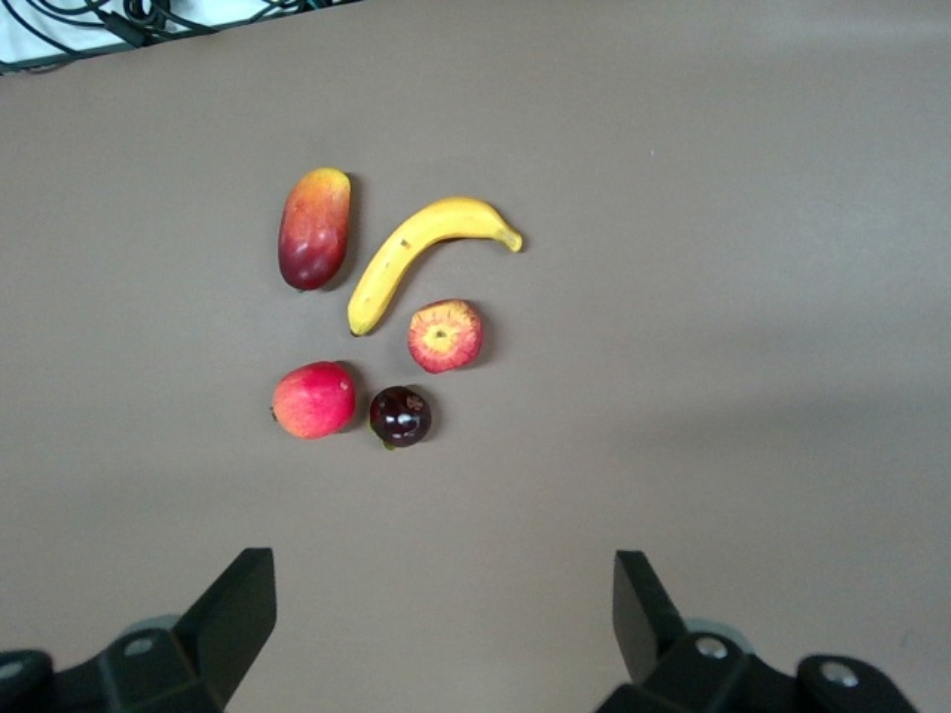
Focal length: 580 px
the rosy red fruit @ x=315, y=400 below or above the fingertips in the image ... above
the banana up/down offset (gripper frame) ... 16.7 cm up
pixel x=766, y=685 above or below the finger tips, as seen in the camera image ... below
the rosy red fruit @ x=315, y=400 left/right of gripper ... left
